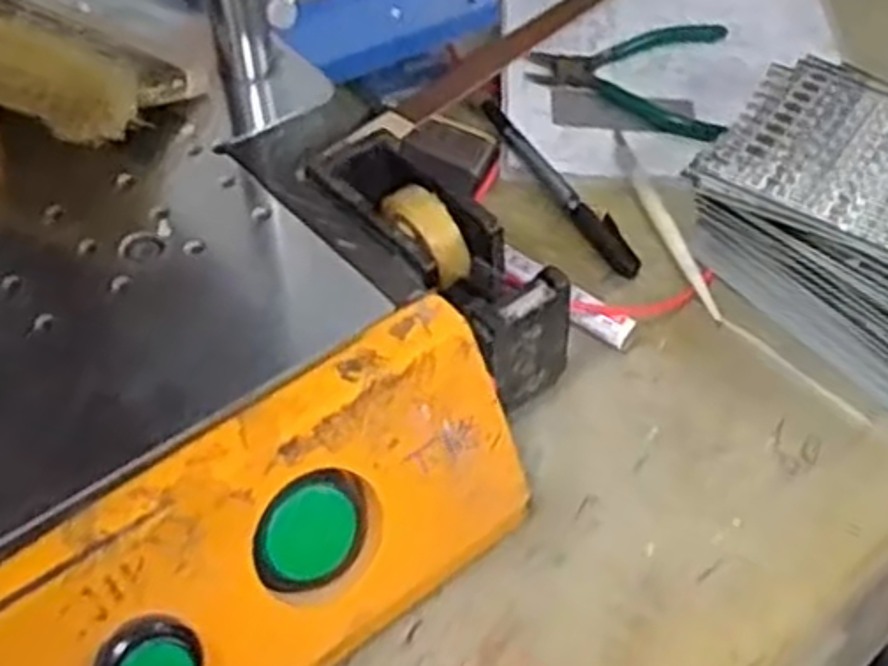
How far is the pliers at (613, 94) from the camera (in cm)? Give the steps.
Edges: (528, 58), (725, 131)
Actual size across the view ≈ 12.4 cm
Size in the image = sqrt((725 - 528)^2 + (131 - 58)^2) = 210 px
Focal length ≈ 1100 px
Distance from the camera = focal length * actual size / size in the image = 1100 * 12.4 / 210 = 65.0 cm
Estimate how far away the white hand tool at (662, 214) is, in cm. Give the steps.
Edges: (613, 138), (722, 322)
Actual size across the view ≈ 11.2 cm
Size in the image = sqrt((722 - 613)^2 + (322 - 138)^2) = 214 px
Distance from the camera = focal length * actual size / size in the image = 1100 * 11.2 / 214 = 57.6 cm
